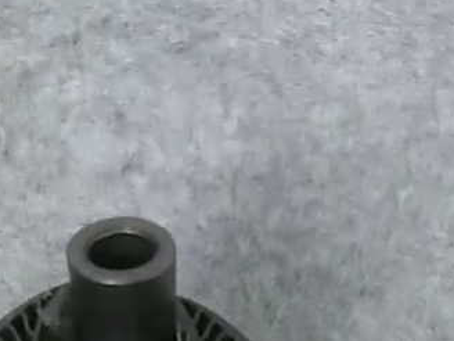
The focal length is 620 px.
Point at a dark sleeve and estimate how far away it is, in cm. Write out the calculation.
Location: (122, 309)
Edges: (46, 318), (176, 318)
Apparent size = 176 - 46 = 130 px
Actual size ~ 2.5 cm
Depth = focal length * actual size / apparent size = 620 * 2.5 / 130 = 11.9 cm
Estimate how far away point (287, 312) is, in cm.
24.7
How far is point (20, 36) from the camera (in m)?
0.29
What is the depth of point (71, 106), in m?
0.28
